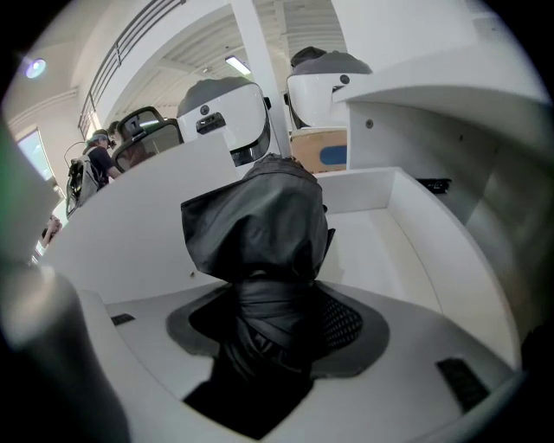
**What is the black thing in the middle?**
It is a bundle of black fabric that looks like a folded umbrella.

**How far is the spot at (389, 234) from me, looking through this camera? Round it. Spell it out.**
eighteen centimetres

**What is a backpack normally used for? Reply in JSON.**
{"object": "backpack", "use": "carrying belongings on the back"}

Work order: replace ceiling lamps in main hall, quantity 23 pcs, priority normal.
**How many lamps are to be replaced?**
The work order calls for 23 lamps to be replaced.

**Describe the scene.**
A bundle of black fabric stands in the middle of a white and grey structure with curved panels. Behind it are white machines with grey tops, and a person with a backpack is on the left. The room is bright, with white walls and a railing higher up.

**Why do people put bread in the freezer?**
People freeze bread so that it keeps for longer without going mouldy.

